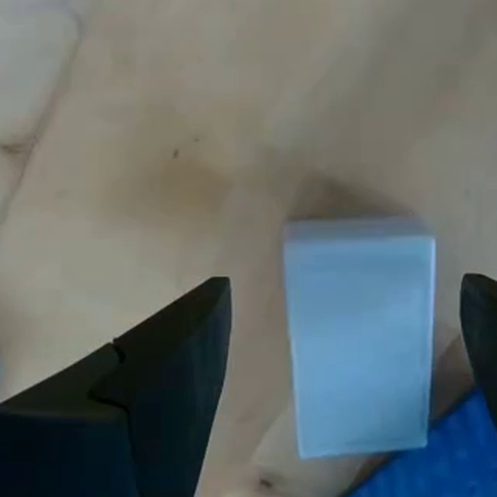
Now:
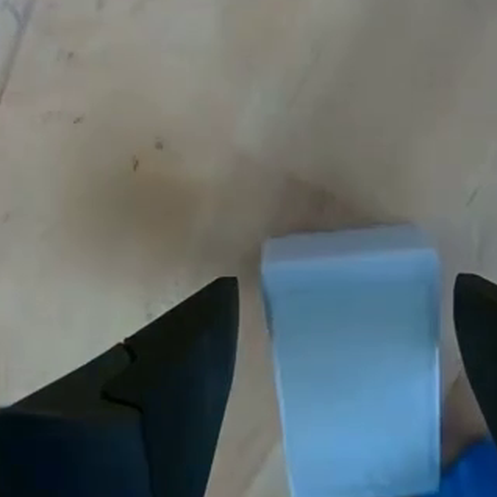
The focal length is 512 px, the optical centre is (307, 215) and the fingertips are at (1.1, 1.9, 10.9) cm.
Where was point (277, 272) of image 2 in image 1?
[294, 252]
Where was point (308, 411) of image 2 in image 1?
[318, 373]
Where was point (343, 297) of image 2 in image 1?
[353, 274]
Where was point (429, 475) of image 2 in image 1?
[420, 429]
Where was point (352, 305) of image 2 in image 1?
[360, 282]
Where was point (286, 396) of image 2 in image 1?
[299, 360]
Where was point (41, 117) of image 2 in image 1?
[94, 111]
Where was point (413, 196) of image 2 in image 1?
[414, 189]
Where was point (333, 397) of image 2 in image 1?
[340, 361]
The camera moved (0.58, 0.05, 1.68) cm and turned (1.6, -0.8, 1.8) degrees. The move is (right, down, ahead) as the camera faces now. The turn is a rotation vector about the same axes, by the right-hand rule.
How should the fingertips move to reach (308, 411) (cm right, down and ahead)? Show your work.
Match in image 1: (318, 373)
Lens distortion: small
Corrected for the turn = (318, 373) rotated by (-1.6, 0.8, -1.8) degrees = (331, 388)
Disparity in x = 331 - 308 = 23 px
Pixels from centre = 331 - 307 = 24 px
Depth = (focal length * move right - pixels from centre * move ahead) / disparity = (512 * 0.58 - 24 * 1.68) / 23 = (296.96 - 40.32) / 23 = 256.64 / 23 = 11.2 cm
Right of the camera = (x - centre x) * depth / focal length = (308 - 307) * 11.2 / 512 = 0.0 cm
Down from the camera = (y - centre y) * depth / focal length = (411 - 215) * 11.2 / 512 = 4.3 cm
Offset = (right, down, depth) - fingertips = (0.0, 4.3, 11.2) - (1.1, 1.9, 10.9) = (-1.1, 2.4, 0.3) cm
Is that point where the fingertips would close? no
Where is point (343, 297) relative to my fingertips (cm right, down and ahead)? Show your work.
Match in image 1: (353, 274)
Lens distortion: small
Corrected for the turn = (353, 274) rotated by (-1.6, 0.8, -1.8) degrees = (362, 287)
Disparity in x = 362 - 343 = 19 px
Pixels from centre = 362 - 307 = 55 px
Depth = (focal length * move right - pixels from centre * move ahead) / disparity = (512 * 0.58 - 55 * 1.68) / 19 = (296.96 - 92.4) / 19 = 204.56 / 19 = 10.8 cm
Right of the camera = (x - centre x) * depth / focal length = (343 - 307) * 10.8 / 512 = 0.8 cm
Down from the camera = (y - centre y) * depth / focal length = (297 - 215) * 10.8 / 512 = 1.7 cm
Offset = (right, down, depth) - fingertips = (0.8, 1.7, 10.8) - (1.1, 1.9, 10.9) = (-0.3, -0.2, -0.1) cm
Is that point where the fingertips would close? yes
